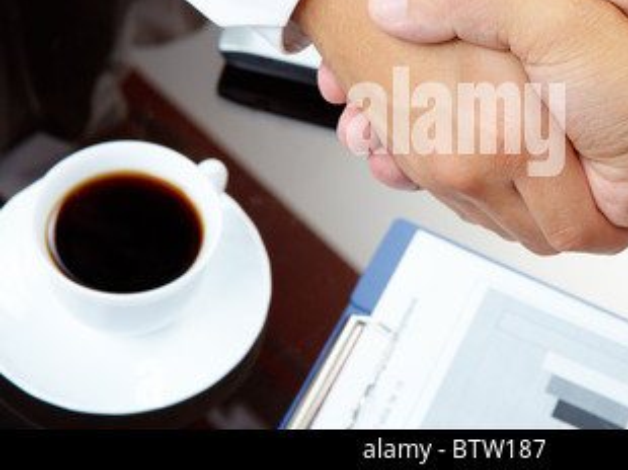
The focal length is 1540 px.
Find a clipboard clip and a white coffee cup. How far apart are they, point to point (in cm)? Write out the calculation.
Clipboard clip: pixel (335, 371), depth: about 76.4 cm
White coffee cup: pixel (148, 167), depth: about 76.0 cm
Gap in the image plane: about 13.7 cm
Depth gap = 76.4 - 76.0 = 0.4 cm
Straight-line distance = sqrt(gap in the image plane^2 + depth gap^2) = sqrt(13.7^2 + 0.4^2) = 13.7 cm
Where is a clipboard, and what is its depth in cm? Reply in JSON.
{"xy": [505, 355], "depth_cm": 79.0}
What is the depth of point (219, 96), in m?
0.88
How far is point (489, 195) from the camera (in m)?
0.78
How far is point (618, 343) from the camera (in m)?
0.80
